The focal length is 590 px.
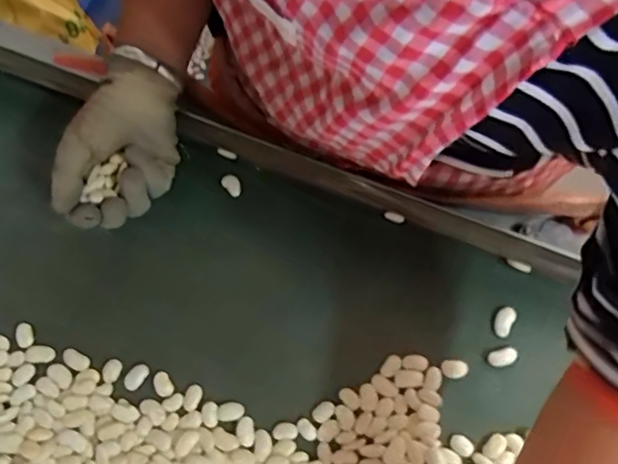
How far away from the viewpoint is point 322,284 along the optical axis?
54.0 centimetres

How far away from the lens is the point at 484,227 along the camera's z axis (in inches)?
19.49

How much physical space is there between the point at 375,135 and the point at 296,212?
8.89 inches

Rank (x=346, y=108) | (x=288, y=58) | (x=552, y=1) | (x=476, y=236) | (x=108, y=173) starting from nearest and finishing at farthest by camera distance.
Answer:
(x=552, y=1)
(x=346, y=108)
(x=288, y=58)
(x=108, y=173)
(x=476, y=236)

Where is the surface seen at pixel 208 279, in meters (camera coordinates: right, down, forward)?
(-0.089, 0.041, 0.513)

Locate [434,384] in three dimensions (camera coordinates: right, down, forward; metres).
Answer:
(0.099, 0.122, 0.480)

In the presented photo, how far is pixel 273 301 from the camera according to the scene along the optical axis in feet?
1.74

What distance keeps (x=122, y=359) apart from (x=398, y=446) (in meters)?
0.23

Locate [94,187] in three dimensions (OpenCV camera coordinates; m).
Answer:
(-0.166, -0.034, 0.446)

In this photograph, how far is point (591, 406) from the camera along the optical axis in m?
0.34

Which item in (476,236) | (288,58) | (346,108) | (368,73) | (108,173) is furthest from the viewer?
(476,236)

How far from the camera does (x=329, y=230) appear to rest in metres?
0.55

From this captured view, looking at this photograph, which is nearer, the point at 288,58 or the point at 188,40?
the point at 288,58

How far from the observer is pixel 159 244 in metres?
0.49

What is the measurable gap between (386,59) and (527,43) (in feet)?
0.21

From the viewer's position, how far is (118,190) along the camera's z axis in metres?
0.46

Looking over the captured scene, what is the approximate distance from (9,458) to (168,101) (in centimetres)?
30.5

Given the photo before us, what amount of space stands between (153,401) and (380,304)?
0.21m

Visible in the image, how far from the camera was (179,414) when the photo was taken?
0.47 m

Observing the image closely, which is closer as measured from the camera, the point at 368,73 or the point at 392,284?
the point at 368,73

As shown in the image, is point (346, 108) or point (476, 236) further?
point (476, 236)

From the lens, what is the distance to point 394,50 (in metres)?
0.27

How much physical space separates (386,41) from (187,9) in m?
0.24
